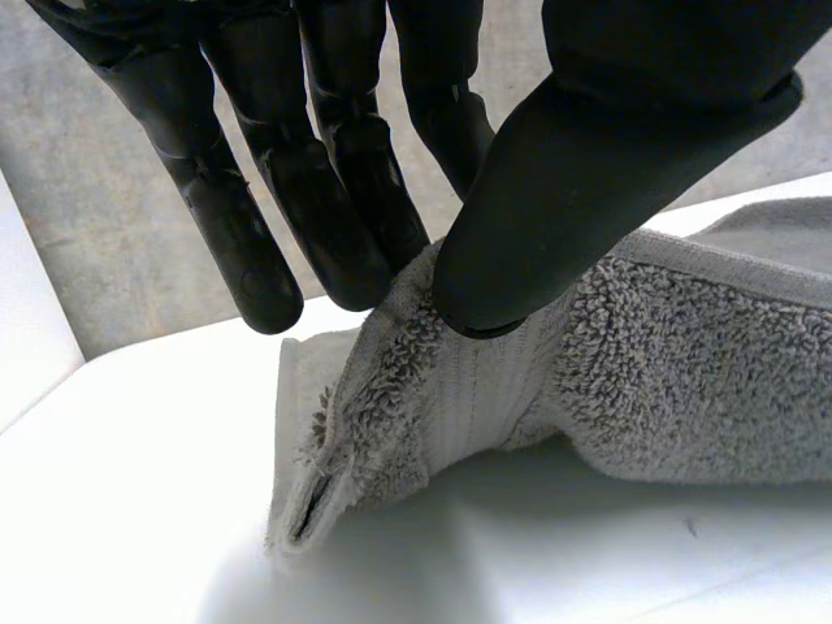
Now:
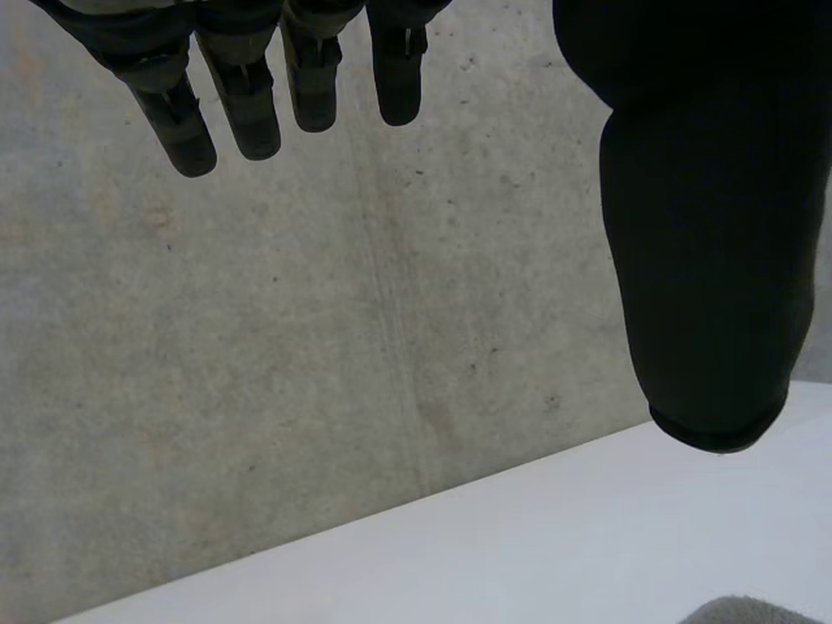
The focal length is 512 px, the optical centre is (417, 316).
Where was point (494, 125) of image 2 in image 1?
out of view
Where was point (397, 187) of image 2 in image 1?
out of view
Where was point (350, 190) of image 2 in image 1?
out of view
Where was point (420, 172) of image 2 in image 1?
out of view
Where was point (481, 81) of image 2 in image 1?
out of view
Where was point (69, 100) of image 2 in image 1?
out of view
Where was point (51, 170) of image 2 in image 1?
out of view
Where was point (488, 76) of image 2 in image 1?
out of view
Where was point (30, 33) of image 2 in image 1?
out of view
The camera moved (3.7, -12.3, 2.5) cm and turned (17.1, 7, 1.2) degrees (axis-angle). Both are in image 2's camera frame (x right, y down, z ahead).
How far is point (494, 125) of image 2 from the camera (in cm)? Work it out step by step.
Match in image 1: out of view, so can't triangulate
Depth by eye ≈ 71.8 cm
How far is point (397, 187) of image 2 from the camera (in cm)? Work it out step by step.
Match in image 1: out of view, so can't triangulate
Depth by eye ≈ 67.1 cm
